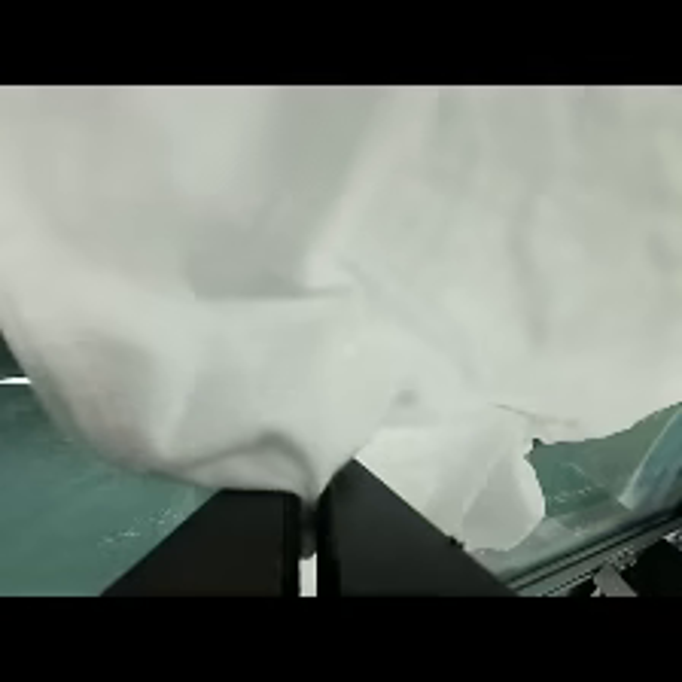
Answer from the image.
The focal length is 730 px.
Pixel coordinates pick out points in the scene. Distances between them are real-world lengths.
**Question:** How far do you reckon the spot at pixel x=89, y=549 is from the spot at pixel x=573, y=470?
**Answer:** It comes to 30.0 cm.

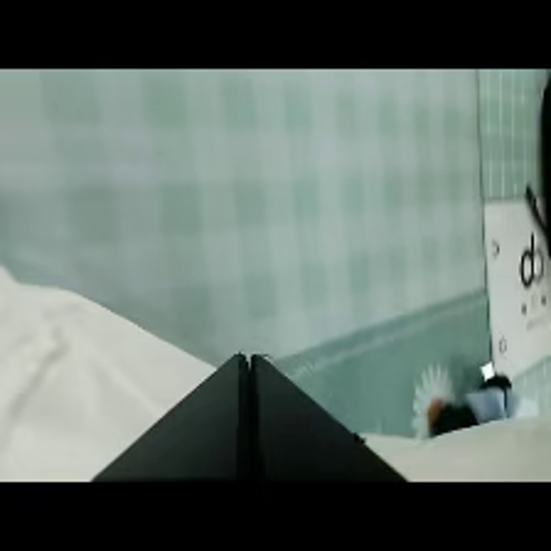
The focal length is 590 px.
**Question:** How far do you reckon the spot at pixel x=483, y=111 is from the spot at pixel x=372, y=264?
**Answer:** It comes to 32.7 cm.

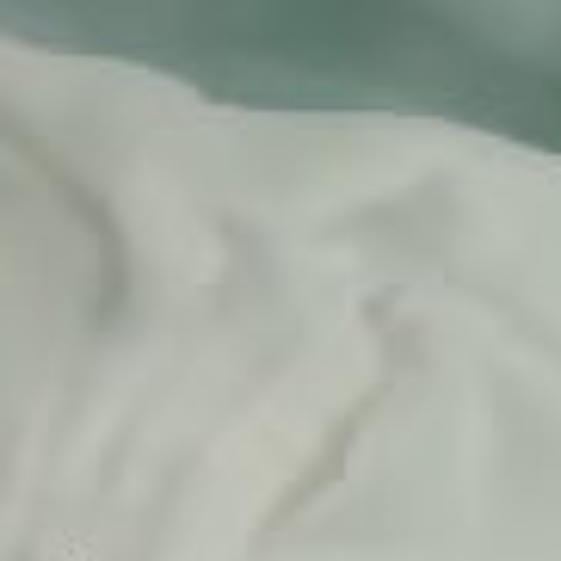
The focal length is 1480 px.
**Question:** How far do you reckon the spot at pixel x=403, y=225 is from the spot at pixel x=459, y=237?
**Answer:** It comes to 1.5 cm.

